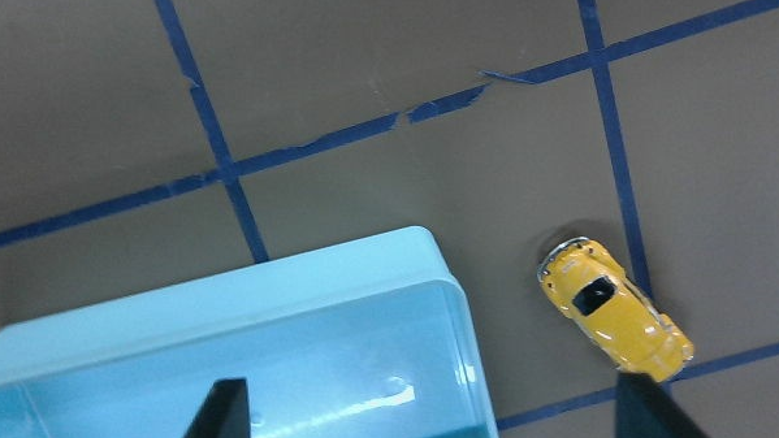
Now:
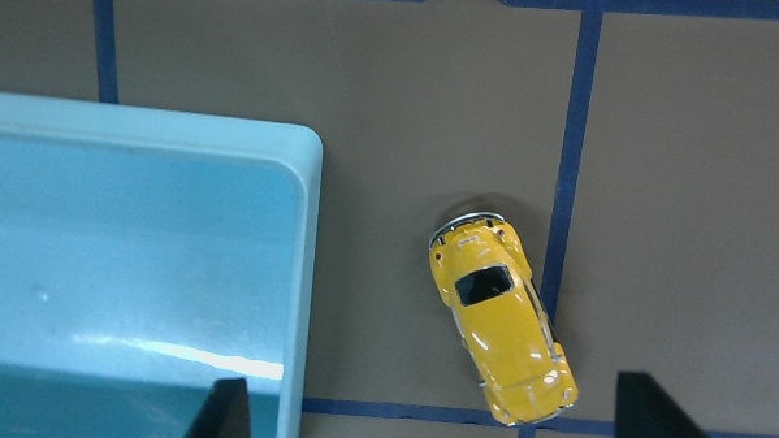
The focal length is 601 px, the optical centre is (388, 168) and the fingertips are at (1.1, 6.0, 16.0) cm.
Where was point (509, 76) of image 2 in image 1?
[553, 133]
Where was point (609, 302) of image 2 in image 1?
[690, 268]
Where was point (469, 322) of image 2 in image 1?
[592, 325]
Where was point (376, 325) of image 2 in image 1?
[518, 350]
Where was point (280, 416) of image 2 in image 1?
out of view
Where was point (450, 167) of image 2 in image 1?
[533, 214]
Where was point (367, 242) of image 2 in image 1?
[489, 291]
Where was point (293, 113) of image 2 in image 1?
[400, 219]
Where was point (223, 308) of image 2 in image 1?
[397, 380]
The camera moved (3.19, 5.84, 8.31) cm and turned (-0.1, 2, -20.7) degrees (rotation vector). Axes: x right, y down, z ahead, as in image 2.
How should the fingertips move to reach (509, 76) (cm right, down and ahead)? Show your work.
Same point in image 1: (553, 133)
Lens distortion: small
Without the rotation = (553, 133) rotated by (0.1, -2, 20.7) degrees = (533, 189)
Parallax in y = 189 - 76 = 113 px
Pixels from centre = 189 - 168 = 21 px
Depth = (focal length * move down - pixels from centre * move ahead) / parallax = (601 * 5.84 - 21 * 8.31) / 113 = (3509.84 - 174.51) / 113 = 3335.33 / 113 = 29.5 cm
Right of the camera = (x - centre x) * depth / focal length = (509 - 388) * 29.5 / 601 = 5.9 cm
Down from the camera = (y - centre y) * depth / focal length = (76 - 168) * 29.5 / 601 = -4.5 cm
From the fingertips = (right, down, depth) - fingertips = (5.9, -4.5, 29.5) - (1.1, 6.0, 16.0) = (4.8, -10.5, 13.5) cm
Between the fingers? no
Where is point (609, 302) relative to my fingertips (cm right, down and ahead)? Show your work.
Same point in image 1: (690, 268)
Lens distortion: small
Without the rotation = (690, 268) rotated by (0.1, -2, 20.7) degrees = (611, 360)
Parallax in y = 360 - 302 = 58 px
Pixels from centre = 360 - 168 = 192 px
Depth = (focal length * move down - pixels from centre * move ahead) / parallax = (601 * 5.84 - 192 * 8.31) / 58 = (3509.84 - 1595.52) / 58 = 1914.32 / 58 = 33.0 cm
Right of the camera = (x - centre x) * depth / focal length = (609 - 388) * 33.0 / 601 = 12.1 cm
Down from the camera = (y - centre y) * depth / focal length = (302 - 168) * 33.0 / 601 = 7.4 cm
From the fingertips = (right, down, depth) - fingertips = (12.1, 7.4, 33.0) - (1.1, 6.0, 16.0) = (11.0, 1.4, 17.0) cm
Between the fingers? no
